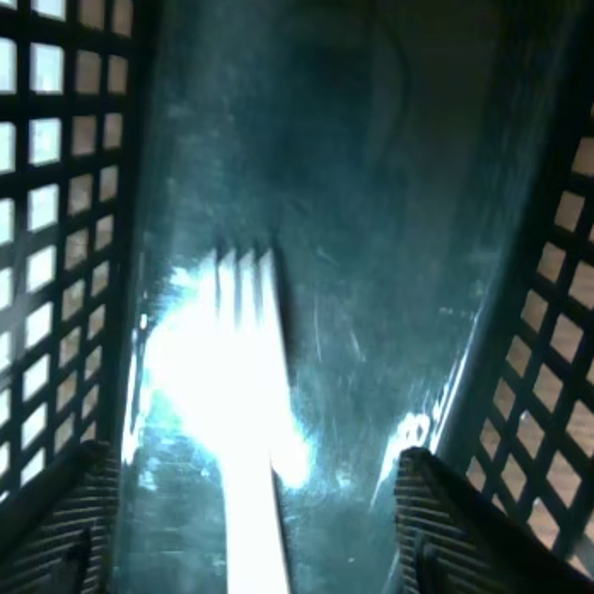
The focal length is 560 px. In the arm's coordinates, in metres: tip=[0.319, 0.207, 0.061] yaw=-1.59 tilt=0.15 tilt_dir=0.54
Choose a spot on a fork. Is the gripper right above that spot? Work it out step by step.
Fork: at (244, 337)
Spot straight below the gripper: (272, 332)
Error right in the image ~ -0.008 m
Error up in the image ~ -0.002 m
Image right, in the arm's axes = (cos(yaw), sin(yaw)) = (cos(-1.59), sin(-1.59)) = (-0.019, -1.000)
Image up, in the arm's axes = (-sin(yaw), cos(yaw)) = (1.000, -0.019)
Move = error right * image right + error up * image up = -0.008 * (-0.019, -1.000) + (-0.002) * (1.000, -0.019) = (-0.002, 0.008) m
Goal = tip + move = (0.319, 0.207) + (-0.002, 0.008) = (0.317, 0.215) m
Length of the move = sqrt((-0.002)**2 + 0.008**2) = 0.008 m
Lined up (within 0.02 m)? 0.008 < 0.02, so yes
